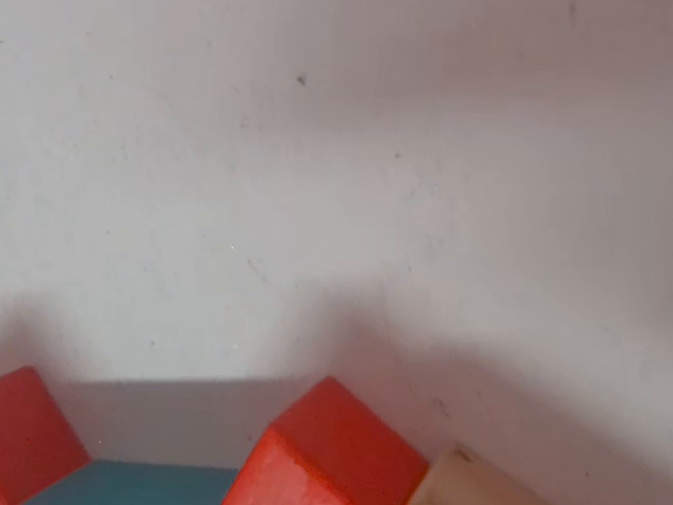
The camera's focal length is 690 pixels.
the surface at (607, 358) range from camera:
14.2 cm
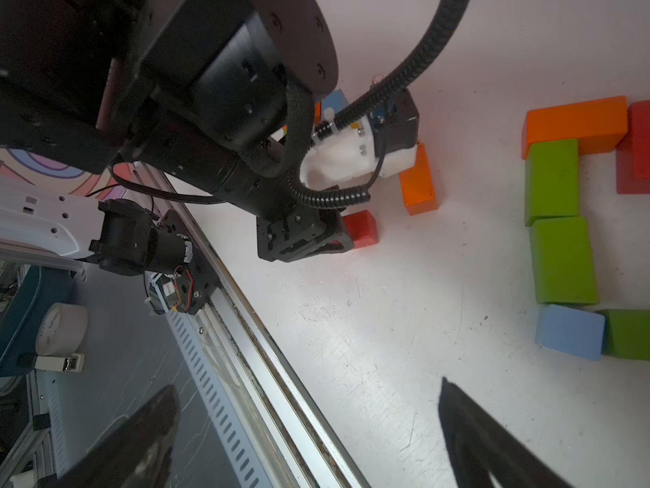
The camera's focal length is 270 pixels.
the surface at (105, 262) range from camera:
33.3 cm
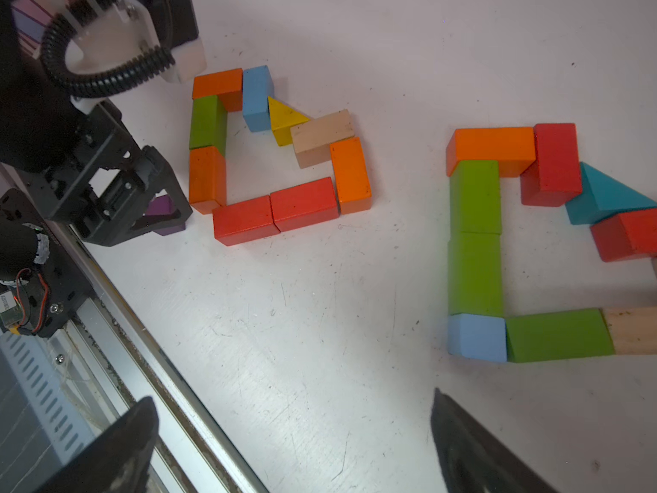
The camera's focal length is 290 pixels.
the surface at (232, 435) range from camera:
25.1 cm
